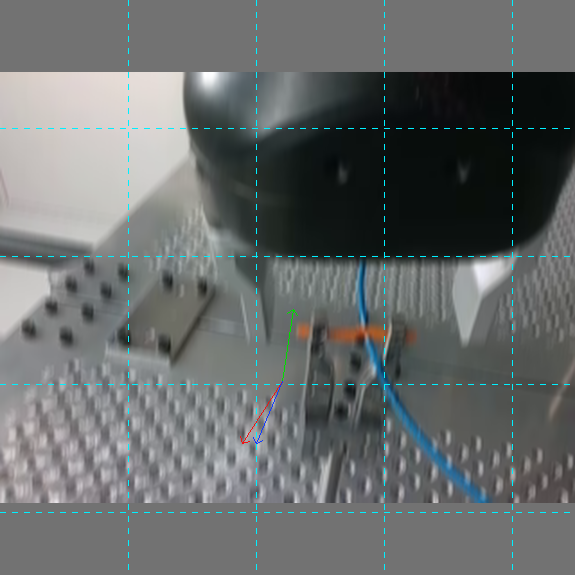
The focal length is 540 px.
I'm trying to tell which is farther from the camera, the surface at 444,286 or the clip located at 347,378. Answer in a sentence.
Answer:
Of the pair the surface at 444,286 and the clip located at 347,378, the one farther out is the surface at 444,286.
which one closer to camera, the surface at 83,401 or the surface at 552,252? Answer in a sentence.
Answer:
For the surface at 83,401 versus the surface at 552,252, closer to the camera is the surface at 83,401.
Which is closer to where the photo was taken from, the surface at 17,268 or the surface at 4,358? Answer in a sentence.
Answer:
Of the surface at 4,358 and the surface at 17,268, the one nearer the lens is the surface at 4,358.
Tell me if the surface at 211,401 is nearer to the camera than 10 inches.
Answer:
no
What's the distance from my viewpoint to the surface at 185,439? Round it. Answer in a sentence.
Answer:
The camera's distance to the surface at 185,439 comes out to 14 inches.
